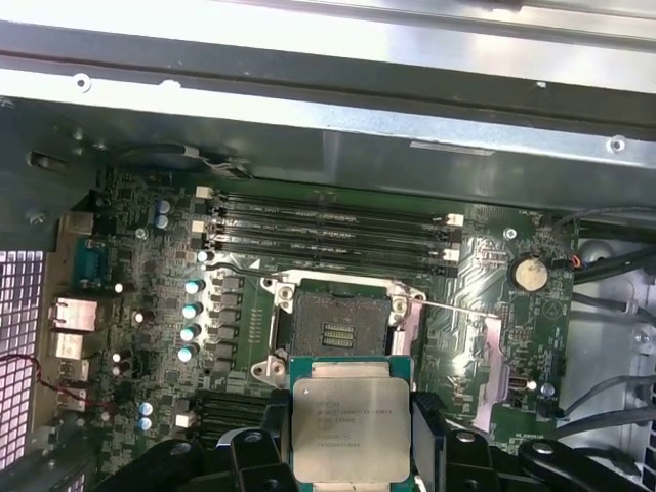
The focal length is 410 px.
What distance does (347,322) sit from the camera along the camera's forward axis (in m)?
0.25

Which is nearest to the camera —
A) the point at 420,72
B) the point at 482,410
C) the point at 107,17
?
the point at 420,72

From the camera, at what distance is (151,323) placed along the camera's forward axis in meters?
0.26

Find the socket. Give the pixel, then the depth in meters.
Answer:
(339, 329), 0.252 meters

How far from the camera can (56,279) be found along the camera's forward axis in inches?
9.01

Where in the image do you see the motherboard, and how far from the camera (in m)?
(466, 308), 0.255 m

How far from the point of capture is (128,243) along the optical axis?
0.838 ft

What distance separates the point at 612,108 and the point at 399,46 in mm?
204

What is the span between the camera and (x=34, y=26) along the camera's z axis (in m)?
0.10

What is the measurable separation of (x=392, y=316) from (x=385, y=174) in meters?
0.09

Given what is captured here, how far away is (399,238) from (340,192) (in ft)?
0.15

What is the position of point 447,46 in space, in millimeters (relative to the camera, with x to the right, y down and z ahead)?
(83, -141, 277)

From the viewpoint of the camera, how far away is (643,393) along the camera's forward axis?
266 millimetres

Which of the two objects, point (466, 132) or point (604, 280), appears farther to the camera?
point (604, 280)

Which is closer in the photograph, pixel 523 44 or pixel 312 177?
pixel 312 177

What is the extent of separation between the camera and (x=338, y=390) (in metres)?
0.15

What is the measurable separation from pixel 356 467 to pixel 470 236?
6.30 inches

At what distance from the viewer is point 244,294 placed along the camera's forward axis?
0.836ft

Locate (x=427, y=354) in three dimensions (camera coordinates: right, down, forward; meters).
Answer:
(0.064, 0.064, 0.255)

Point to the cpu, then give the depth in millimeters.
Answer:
(350, 427), 148 millimeters
